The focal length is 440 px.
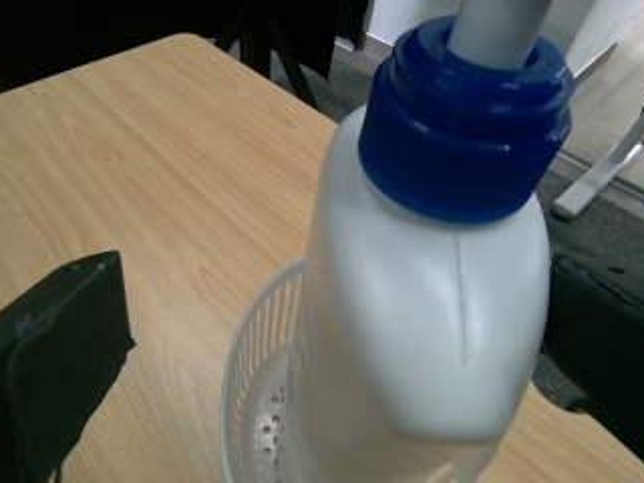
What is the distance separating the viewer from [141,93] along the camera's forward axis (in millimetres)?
453

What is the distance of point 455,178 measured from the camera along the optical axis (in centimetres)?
7.6

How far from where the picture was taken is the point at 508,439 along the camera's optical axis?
26.5 cm

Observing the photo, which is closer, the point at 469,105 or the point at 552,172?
the point at 469,105

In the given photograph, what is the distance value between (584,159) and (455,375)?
1550 mm

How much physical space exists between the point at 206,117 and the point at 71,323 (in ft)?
1.312

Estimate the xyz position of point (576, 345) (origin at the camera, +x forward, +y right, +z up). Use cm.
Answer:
(8.1, 4.6, -1.9)

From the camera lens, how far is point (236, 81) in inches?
18.98

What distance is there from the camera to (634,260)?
1.145 metres

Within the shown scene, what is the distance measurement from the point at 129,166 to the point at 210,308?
171 millimetres

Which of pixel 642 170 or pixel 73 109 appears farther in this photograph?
pixel 642 170

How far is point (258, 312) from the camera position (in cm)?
20.7

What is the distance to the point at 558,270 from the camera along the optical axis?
0.275ft

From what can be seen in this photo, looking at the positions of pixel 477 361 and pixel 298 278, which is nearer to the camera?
pixel 477 361

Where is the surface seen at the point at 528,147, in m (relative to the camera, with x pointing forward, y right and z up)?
(0.073, 0.034, 0.015)

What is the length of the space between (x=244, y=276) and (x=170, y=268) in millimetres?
56

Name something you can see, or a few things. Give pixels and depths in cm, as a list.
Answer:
- blue screw cap [465, 115]: 7.1 cm
- bottle [431, 333]: 6.8 cm
- basket [264, 393]: 25.6 cm

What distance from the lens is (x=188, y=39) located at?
0.533 m
